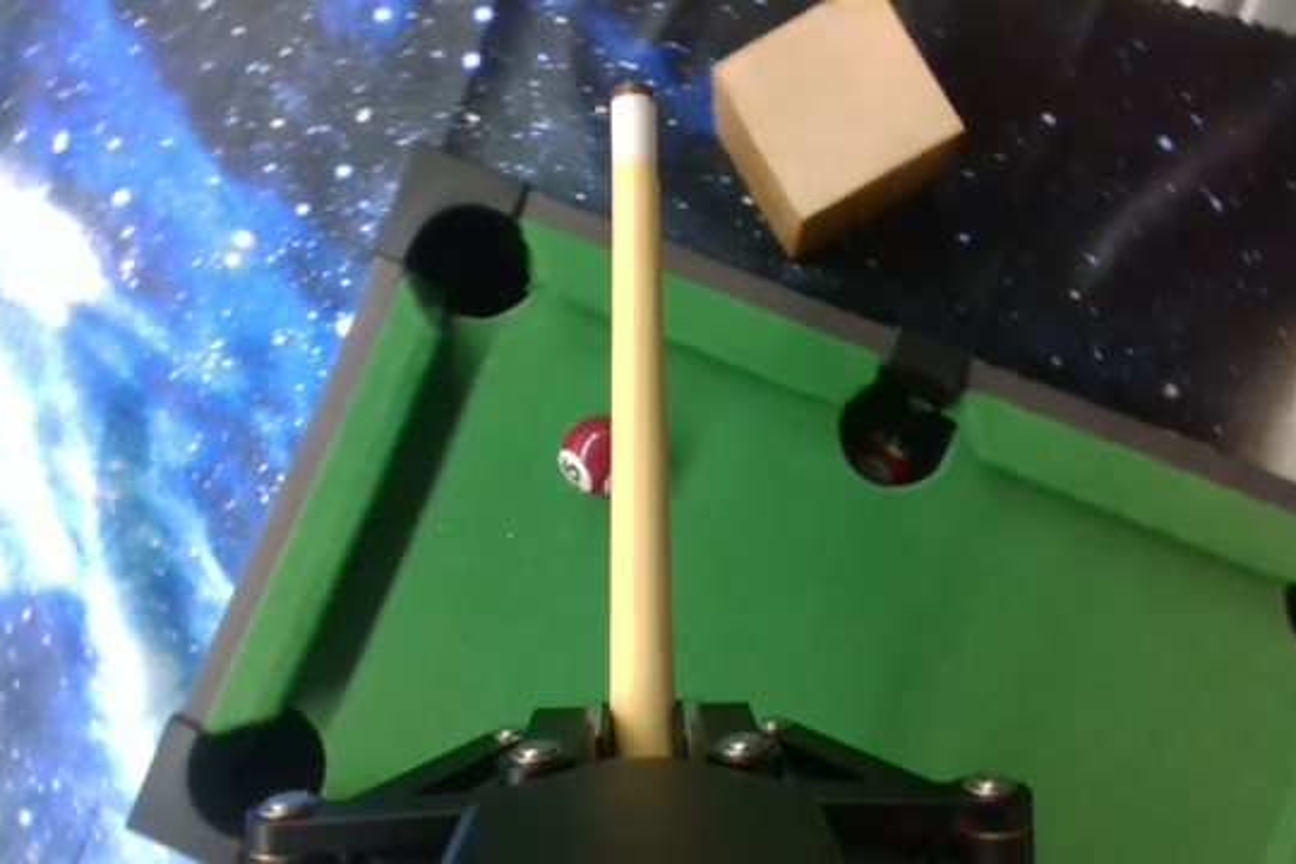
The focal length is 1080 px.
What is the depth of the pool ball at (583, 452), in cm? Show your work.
True size ≈ 2.1 cm
Endpoints: (583, 421), (583, 490)
Size in the image = 490 − 421 = 69 px
Depth = focal length × true size / size in the image = 1080 × 2.1 / 69 = 32.9 cm
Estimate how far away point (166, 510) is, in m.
0.40
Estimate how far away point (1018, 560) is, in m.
0.33
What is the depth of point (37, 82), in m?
0.42
